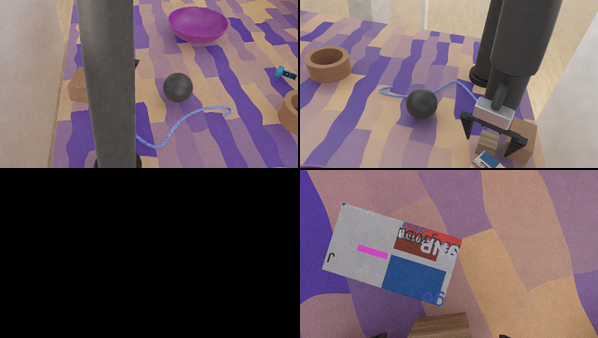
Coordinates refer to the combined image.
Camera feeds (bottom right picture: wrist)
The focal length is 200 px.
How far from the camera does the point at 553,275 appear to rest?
153mm

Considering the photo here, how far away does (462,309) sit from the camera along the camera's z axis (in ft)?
0.504

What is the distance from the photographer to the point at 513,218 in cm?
15.3

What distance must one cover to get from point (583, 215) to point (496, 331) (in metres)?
0.110

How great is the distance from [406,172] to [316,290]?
11.4cm

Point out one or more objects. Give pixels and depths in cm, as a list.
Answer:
- box [392, 254]: 11.1 cm

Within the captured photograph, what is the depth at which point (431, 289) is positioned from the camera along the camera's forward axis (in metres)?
0.110

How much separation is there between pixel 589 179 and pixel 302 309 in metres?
0.241

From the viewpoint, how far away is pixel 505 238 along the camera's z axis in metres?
0.153

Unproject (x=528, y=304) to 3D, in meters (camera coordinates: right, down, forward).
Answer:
(0.060, 0.038, 0.153)

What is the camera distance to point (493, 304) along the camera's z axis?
0.503ft

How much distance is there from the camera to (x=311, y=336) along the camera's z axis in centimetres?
15.5

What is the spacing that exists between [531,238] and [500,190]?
0.142 ft

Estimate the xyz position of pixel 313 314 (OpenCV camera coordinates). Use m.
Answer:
(-0.104, 0.046, 0.155)

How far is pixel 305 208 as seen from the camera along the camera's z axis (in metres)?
0.156
